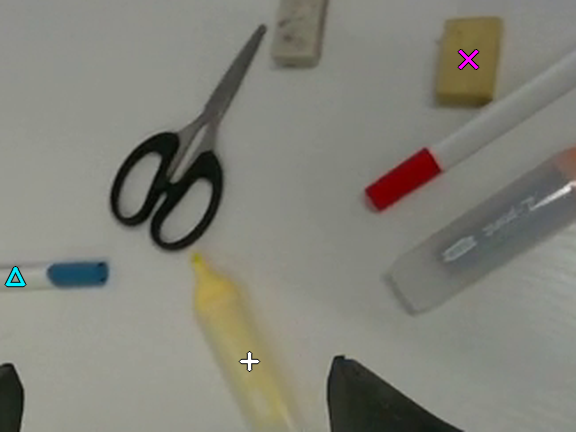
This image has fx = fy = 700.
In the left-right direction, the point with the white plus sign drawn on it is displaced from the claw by 2.7 cm right.
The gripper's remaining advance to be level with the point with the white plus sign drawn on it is 8.4 cm.
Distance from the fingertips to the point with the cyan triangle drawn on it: 23.4 cm.
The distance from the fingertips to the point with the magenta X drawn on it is 19.8 cm.
